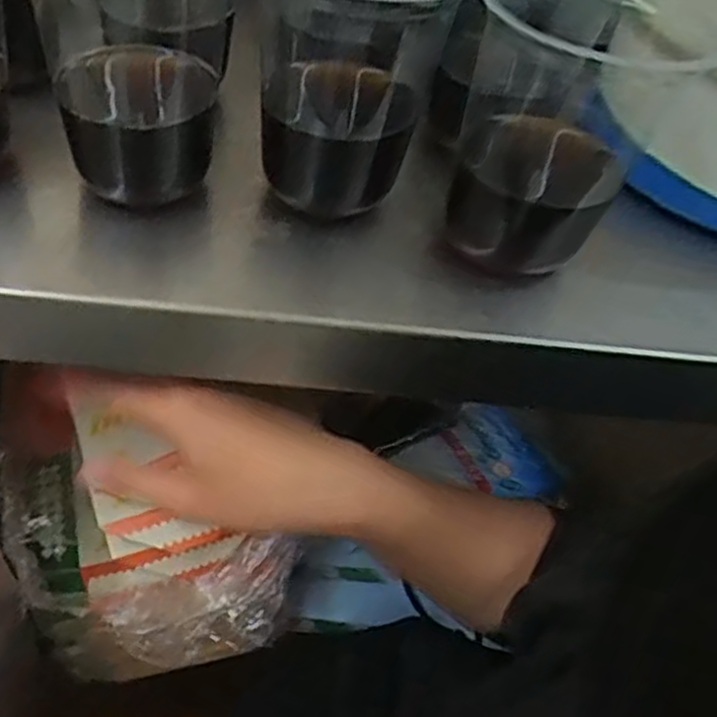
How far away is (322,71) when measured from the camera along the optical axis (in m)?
0.361

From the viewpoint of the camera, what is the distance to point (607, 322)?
314 millimetres

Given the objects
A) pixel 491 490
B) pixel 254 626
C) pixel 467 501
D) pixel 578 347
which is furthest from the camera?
pixel 491 490

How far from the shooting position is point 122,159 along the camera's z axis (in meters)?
0.311

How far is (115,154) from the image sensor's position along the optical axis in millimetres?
310

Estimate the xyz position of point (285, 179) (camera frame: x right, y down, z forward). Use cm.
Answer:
(-3.3, -7.6, 32.8)

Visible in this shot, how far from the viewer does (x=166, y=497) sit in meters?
0.325

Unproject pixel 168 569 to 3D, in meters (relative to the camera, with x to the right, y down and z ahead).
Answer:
(-0.127, 0.141, 0.467)

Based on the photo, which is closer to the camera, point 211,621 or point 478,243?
point 478,243

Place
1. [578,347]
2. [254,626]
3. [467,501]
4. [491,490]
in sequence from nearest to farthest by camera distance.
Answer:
[578,347] → [467,501] → [254,626] → [491,490]

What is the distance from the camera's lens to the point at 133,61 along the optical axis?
33.7cm

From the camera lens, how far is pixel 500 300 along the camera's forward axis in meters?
0.320

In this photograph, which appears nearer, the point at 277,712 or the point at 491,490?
the point at 277,712

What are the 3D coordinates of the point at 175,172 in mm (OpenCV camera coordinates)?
(-80, -79, 322)

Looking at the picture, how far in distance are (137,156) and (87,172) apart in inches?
1.00

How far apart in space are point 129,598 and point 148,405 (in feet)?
0.629

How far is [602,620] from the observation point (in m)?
0.309

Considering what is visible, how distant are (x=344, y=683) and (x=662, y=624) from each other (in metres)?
0.241

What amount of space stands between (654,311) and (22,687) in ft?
1.664

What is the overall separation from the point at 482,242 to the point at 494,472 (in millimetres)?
363

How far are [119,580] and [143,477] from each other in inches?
7.21

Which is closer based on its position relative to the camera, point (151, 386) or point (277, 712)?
point (151, 386)

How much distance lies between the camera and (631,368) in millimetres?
320
